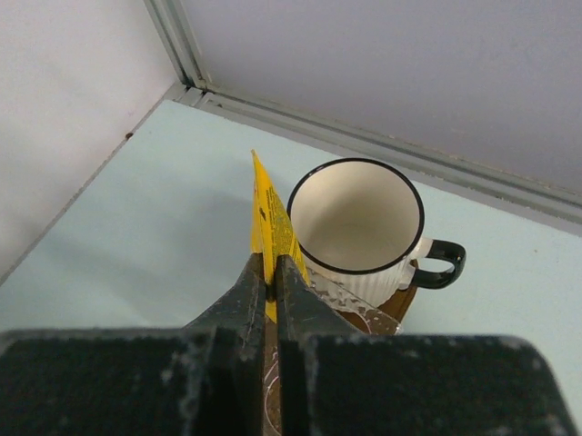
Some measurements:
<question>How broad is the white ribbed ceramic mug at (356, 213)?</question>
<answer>8.2 centimeters</answer>
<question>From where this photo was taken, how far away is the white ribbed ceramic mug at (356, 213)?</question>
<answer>30.9 centimeters</answer>
